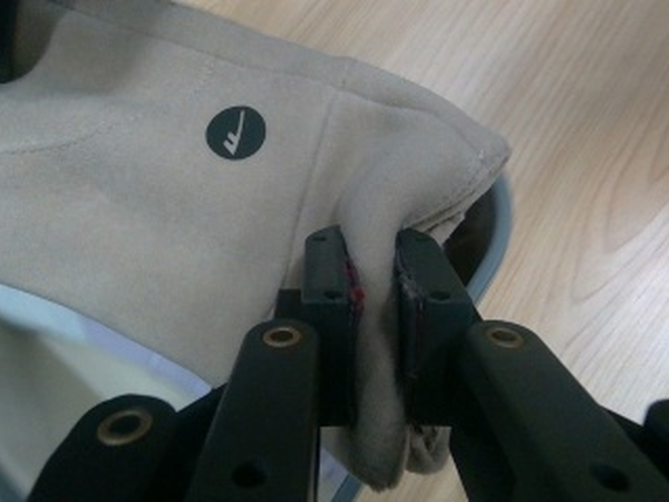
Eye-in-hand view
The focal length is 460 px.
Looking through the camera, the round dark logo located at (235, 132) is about 0.131 m away.
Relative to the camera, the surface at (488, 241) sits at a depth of 0.117 m.
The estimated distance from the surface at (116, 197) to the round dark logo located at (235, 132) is 0.038 m.
